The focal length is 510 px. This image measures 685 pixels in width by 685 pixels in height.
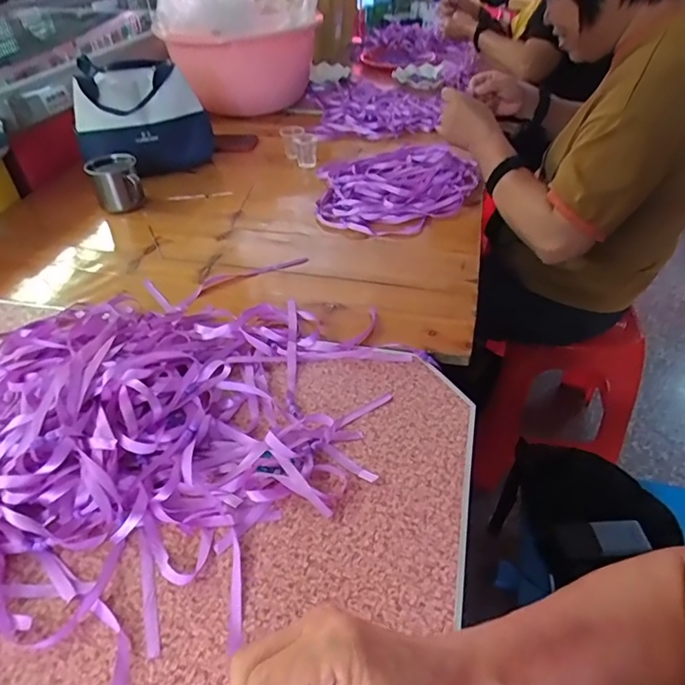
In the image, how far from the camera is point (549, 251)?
74.5 cm

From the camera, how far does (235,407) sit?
0.548 meters

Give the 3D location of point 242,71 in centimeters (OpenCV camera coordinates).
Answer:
(-23.9, -64.6, 122.2)

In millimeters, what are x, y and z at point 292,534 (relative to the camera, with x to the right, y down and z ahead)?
(-43, 165, 440)

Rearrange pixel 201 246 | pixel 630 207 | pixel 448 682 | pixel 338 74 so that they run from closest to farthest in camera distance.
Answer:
pixel 448 682 → pixel 630 207 → pixel 201 246 → pixel 338 74

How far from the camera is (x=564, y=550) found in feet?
2.329

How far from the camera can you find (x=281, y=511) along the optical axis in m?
0.456

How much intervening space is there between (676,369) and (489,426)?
0.634 meters

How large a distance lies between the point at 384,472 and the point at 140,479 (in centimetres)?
22.3

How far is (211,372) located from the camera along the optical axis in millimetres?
552

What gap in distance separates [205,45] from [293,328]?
2.908ft

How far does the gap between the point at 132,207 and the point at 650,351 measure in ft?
4.717

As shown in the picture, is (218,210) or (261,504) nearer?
(261,504)

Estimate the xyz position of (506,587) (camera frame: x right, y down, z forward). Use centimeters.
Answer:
(34.5, 51.5, 107.7)

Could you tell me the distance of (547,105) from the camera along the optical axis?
39.64 inches

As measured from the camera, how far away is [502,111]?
1036mm

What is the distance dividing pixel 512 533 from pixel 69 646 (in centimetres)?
96.8

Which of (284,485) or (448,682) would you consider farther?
(284,485)

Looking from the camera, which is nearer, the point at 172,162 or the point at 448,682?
the point at 448,682

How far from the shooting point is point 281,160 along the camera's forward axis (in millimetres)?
1061

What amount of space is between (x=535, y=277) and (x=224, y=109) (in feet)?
2.953

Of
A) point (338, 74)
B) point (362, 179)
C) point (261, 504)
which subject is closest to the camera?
point (261, 504)

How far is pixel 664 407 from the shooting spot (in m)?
1.387
